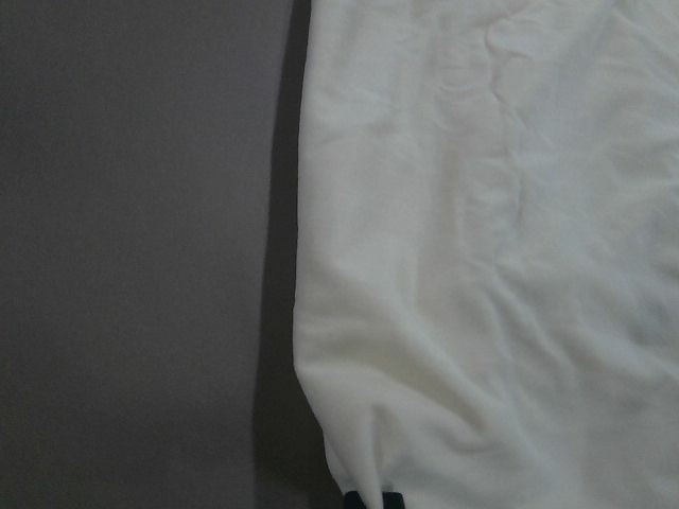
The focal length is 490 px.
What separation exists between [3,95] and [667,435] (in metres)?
0.294

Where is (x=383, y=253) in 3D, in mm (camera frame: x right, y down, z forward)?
(16, -1, 181)

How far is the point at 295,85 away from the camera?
0.667 ft

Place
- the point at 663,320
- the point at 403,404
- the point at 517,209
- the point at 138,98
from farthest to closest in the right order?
the point at 663,320, the point at 517,209, the point at 138,98, the point at 403,404

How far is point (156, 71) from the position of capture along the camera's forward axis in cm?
18.6

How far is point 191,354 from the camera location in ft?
0.543

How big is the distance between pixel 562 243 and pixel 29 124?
21.6 centimetres

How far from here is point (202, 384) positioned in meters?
0.164

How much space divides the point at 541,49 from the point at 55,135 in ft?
0.726

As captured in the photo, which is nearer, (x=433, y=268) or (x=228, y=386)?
(x=228, y=386)

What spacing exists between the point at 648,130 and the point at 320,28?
0.182 metres

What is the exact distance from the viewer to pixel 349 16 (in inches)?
8.53

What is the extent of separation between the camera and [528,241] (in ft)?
0.688

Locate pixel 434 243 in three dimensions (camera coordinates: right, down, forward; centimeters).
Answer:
(3.7, -0.6, 19.3)

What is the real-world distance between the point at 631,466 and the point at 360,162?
168mm

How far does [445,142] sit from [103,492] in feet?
0.594

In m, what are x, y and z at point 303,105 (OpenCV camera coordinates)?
(-0.014, -0.061, 0.197)

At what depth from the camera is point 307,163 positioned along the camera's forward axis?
7.44 inches

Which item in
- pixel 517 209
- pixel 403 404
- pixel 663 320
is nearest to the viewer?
pixel 403 404

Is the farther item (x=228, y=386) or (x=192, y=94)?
(x=192, y=94)

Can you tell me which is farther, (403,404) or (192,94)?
(192,94)

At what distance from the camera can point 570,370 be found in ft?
0.665

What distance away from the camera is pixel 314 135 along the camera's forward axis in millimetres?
195
